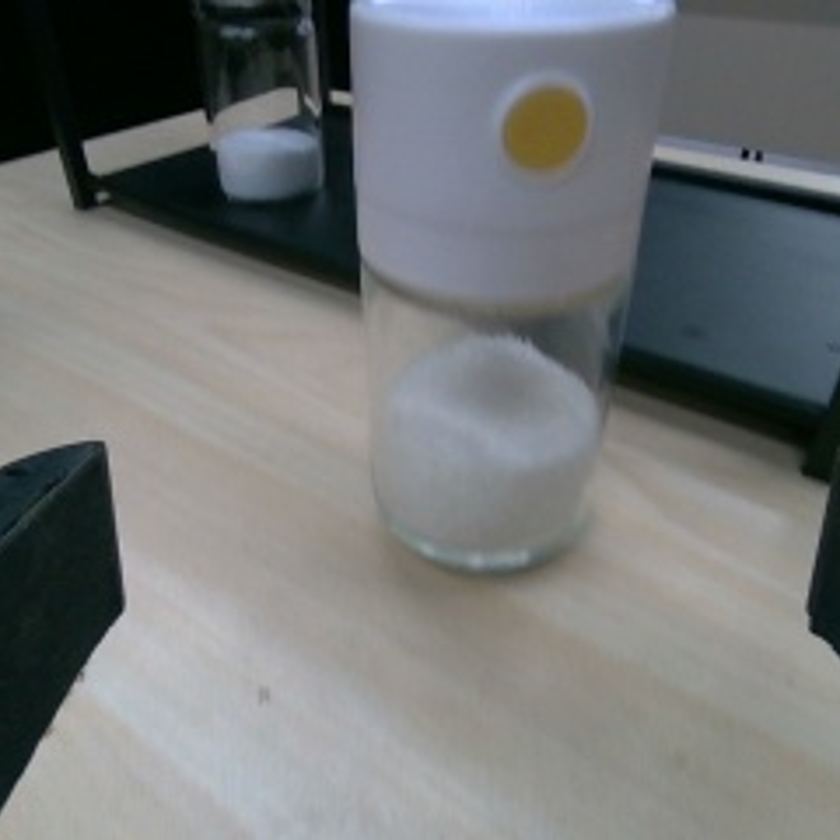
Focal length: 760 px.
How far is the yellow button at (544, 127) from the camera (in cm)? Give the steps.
Real size: about 1.4 cm
Opposite edges: (505, 127), (586, 127)
Apparent size = 586 - 505 = 81 px
Depth = focal length * real size / apparent size = 760 * 1.4 / 81 = 13.1 cm
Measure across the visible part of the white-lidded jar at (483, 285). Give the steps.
Real size: about 5.4 cm
Opposite edges: (365, 285), (628, 285)
Apparent size = 628 - 365 = 263 px
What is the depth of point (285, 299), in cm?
32.9
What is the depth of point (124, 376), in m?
0.280
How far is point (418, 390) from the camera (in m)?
0.166
